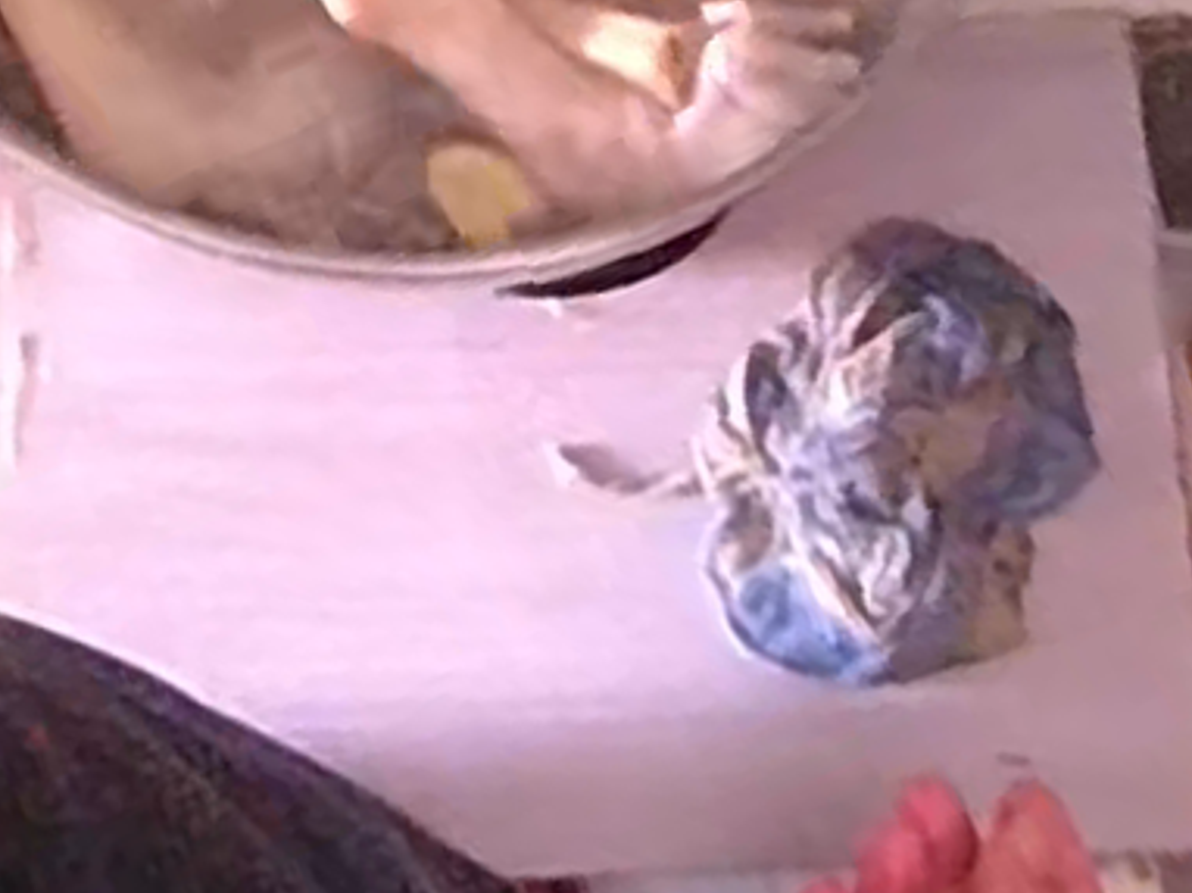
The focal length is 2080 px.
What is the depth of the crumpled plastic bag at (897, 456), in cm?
62.9
